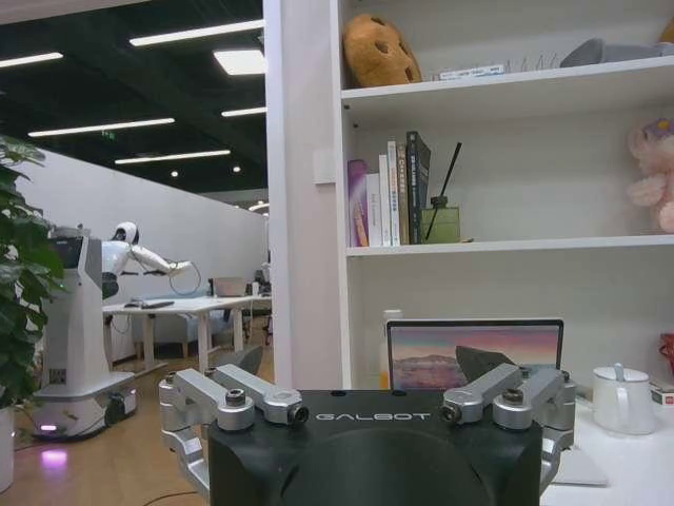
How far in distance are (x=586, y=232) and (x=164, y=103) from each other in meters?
6.173

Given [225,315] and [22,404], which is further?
[225,315]

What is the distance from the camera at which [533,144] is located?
1.047 metres

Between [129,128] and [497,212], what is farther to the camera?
[129,128]

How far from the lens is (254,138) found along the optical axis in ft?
20.814

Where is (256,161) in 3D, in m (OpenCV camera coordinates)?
(-1.277, -1.499, 6.473)

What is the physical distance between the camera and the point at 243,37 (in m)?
5.002

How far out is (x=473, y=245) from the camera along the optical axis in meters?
0.847

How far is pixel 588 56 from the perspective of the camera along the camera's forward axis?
866 millimetres

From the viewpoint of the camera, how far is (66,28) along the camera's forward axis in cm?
430.2

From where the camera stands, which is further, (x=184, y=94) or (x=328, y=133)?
(x=184, y=94)

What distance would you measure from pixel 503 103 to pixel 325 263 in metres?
0.595

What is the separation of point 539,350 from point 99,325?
2799 millimetres

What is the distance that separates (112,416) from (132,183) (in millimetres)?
2970

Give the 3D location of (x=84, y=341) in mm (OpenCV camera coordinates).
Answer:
(-1583, 523, 2565)

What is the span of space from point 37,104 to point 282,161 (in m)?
6.596

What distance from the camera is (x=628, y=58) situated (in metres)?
0.845

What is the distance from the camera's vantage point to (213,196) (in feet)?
21.829

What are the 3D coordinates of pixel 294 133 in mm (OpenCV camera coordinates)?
(-124, -353, 1176)

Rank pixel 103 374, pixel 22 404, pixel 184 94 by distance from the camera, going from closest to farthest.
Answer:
1. pixel 22 404
2. pixel 103 374
3. pixel 184 94

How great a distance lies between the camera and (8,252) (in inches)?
80.64

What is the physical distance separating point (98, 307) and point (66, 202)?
72.75 inches

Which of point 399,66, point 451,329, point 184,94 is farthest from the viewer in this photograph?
point 184,94
